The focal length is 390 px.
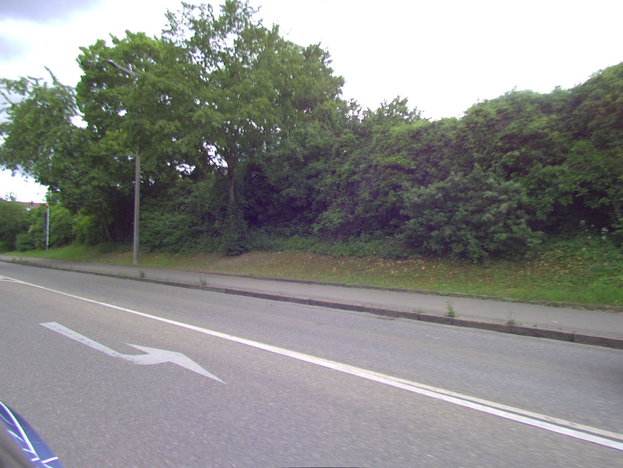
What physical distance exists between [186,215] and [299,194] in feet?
30.0

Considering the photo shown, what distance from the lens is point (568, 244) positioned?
10310mm

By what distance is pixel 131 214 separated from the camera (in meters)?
28.1

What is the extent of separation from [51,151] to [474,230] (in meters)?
25.8

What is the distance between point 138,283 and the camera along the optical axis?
1567cm

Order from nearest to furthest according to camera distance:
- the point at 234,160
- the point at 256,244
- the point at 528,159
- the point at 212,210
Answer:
the point at 528,159 → the point at 234,160 → the point at 256,244 → the point at 212,210

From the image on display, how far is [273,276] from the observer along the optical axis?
584 inches

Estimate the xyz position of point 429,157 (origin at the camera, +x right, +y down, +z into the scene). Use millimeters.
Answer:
(4013, -2530, 13054)

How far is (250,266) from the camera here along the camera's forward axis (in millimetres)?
17372

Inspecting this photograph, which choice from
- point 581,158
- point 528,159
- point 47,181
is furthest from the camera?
point 47,181

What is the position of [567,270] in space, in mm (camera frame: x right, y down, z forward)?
(6669, 905, 9855)

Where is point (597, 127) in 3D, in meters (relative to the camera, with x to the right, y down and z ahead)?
(7.40, -2.66, 9.76)

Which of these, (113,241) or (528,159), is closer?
(528,159)

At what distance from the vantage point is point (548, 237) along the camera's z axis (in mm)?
10660

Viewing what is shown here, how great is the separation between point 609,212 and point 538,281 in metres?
3.28

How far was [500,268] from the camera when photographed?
35.7 ft

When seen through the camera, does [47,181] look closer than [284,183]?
No

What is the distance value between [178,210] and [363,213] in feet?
49.2

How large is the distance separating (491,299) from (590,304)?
197cm

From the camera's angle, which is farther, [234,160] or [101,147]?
[101,147]

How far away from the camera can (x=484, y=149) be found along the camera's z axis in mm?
11873

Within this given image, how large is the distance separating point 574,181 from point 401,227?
600 centimetres

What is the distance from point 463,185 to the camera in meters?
11.7
